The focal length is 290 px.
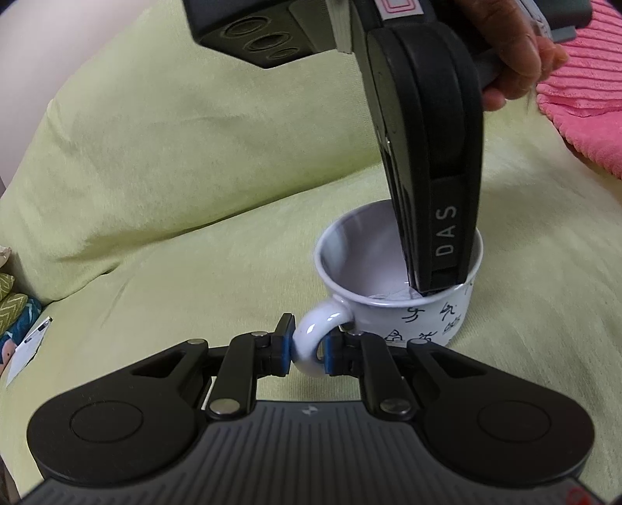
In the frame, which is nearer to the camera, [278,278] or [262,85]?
[278,278]

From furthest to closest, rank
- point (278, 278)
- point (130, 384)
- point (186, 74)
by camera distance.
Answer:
point (186, 74), point (278, 278), point (130, 384)

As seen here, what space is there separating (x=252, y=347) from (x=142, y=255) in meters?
0.57

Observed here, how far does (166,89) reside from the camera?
0.39 meters

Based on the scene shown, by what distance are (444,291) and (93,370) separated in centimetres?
39.3

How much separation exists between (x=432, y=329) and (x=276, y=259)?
0.20 metres

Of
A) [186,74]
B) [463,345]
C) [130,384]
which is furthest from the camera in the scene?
[186,74]

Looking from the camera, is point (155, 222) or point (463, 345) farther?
point (155, 222)

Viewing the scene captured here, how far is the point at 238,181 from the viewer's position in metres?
0.48

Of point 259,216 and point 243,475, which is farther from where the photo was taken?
point 259,216

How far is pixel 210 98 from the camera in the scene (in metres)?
0.39

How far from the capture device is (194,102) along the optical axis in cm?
39.8

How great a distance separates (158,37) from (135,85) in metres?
0.10

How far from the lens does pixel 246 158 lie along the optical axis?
1.476 feet

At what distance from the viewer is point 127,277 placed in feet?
1.55

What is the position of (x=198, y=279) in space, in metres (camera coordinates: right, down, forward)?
(-0.142, 0.027, 0.341)

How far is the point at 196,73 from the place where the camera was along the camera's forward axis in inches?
14.65

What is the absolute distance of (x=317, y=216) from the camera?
34.5 cm

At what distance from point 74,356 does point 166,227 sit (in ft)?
1.06

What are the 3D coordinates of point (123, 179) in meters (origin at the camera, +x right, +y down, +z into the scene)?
(-0.390, -0.161, 0.489)

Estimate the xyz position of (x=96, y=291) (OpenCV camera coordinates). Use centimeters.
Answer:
(-47.6, 7.5, 50.8)

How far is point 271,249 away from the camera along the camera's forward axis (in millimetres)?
328

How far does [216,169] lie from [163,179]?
0.12 metres
